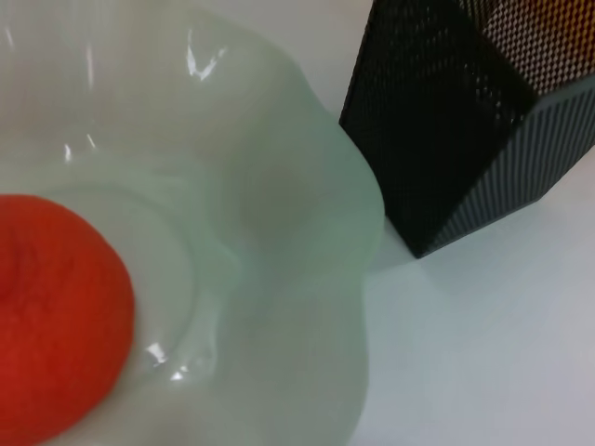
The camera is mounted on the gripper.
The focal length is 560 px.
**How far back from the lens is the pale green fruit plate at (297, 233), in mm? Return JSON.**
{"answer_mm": 222}

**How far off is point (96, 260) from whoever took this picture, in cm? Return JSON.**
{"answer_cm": 18.6}

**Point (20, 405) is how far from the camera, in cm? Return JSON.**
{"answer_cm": 16.2}

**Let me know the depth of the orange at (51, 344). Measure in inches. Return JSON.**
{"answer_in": 6.6}

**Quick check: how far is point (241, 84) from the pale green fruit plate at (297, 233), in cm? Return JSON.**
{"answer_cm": 6.9}

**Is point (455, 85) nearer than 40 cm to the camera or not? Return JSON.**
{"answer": true}

